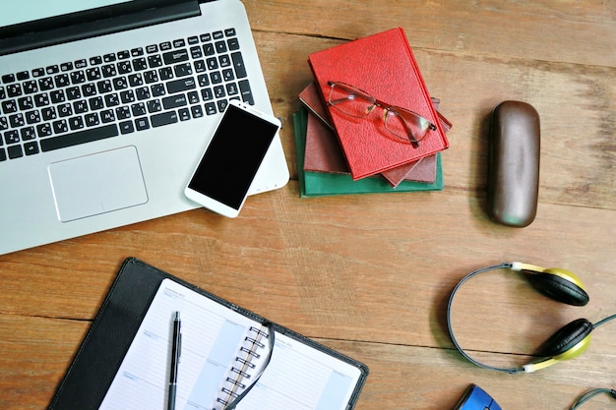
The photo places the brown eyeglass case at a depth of 120.8cm.
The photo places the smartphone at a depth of 118.8cm.
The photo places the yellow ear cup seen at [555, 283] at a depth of 118.8cm.
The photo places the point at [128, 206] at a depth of 117.7cm.
